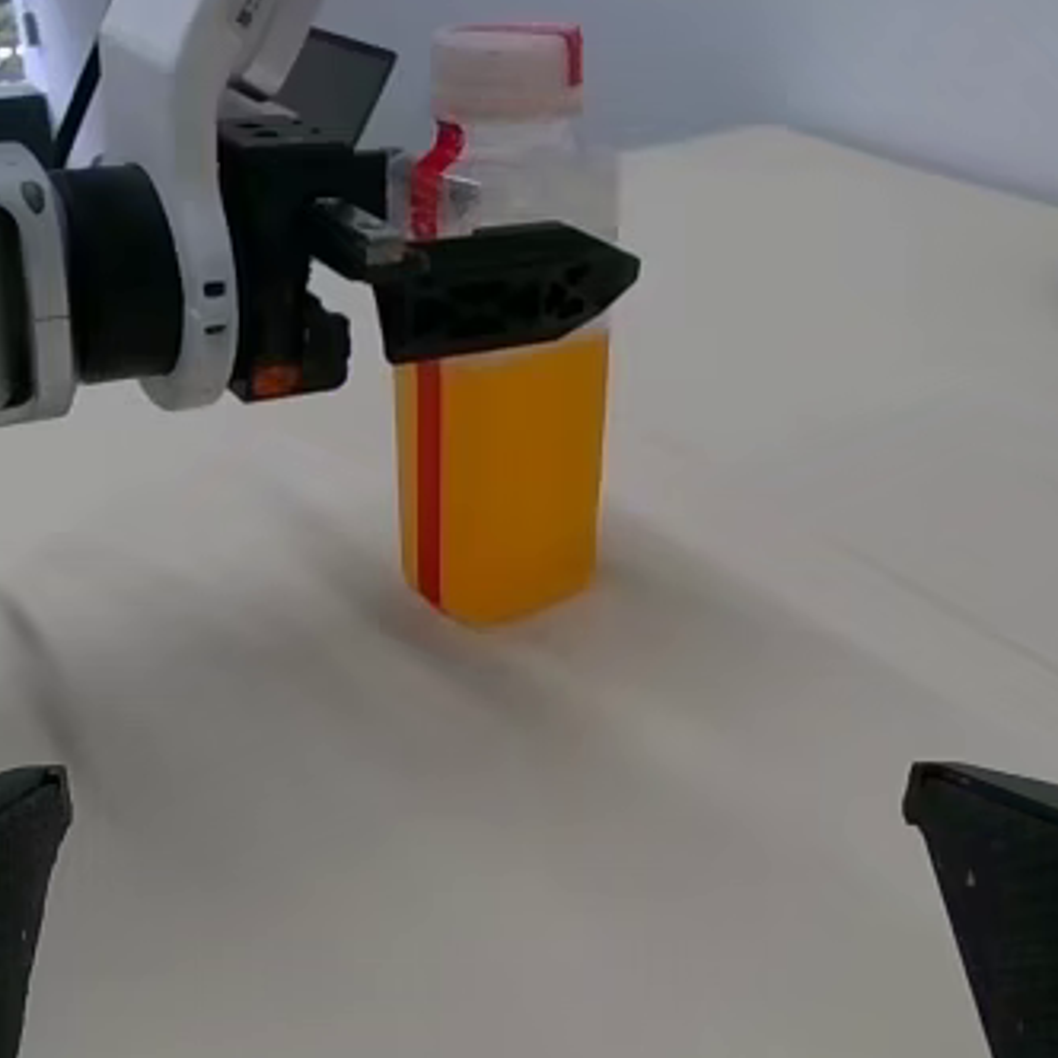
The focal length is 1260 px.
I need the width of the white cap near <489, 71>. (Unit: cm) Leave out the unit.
2.4
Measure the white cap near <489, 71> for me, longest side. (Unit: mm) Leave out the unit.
39
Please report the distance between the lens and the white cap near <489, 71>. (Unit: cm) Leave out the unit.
31.8
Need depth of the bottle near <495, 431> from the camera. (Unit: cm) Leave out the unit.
36.2
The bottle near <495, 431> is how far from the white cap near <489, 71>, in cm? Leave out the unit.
9.4
